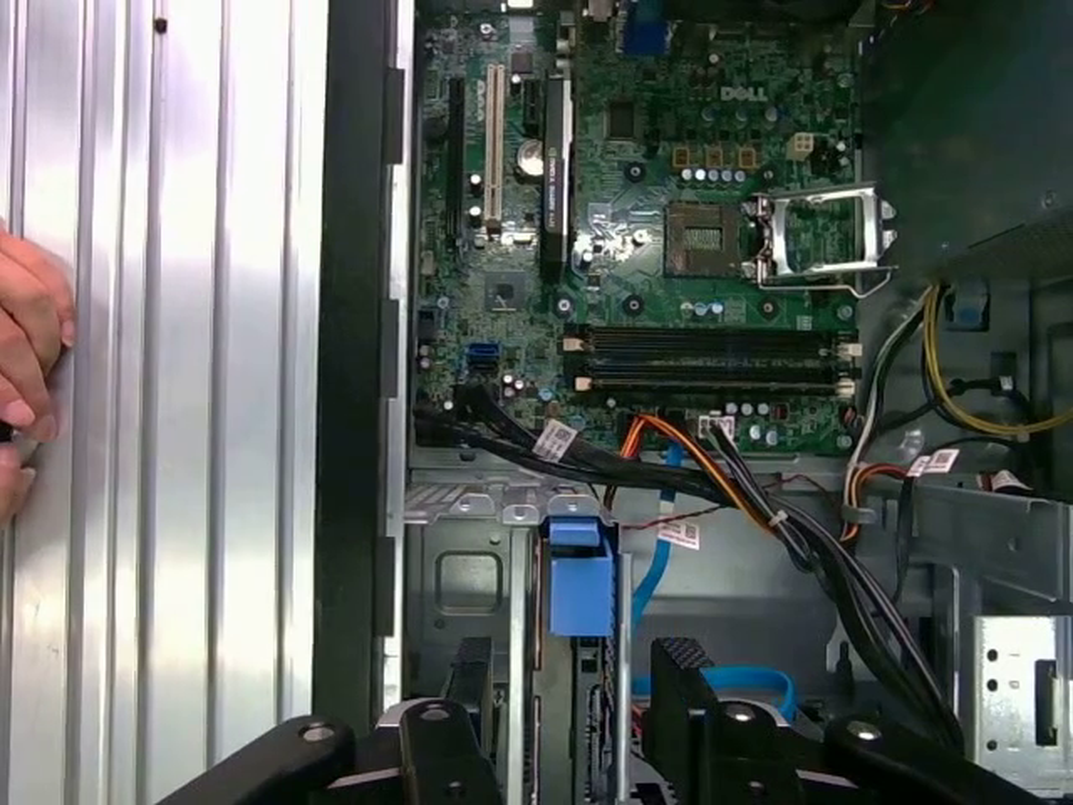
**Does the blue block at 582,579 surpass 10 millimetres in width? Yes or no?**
Yes

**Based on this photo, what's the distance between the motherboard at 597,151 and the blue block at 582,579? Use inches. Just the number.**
9.9

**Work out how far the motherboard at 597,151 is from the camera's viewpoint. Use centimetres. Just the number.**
37.4

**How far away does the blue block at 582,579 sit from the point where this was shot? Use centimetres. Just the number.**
22.6

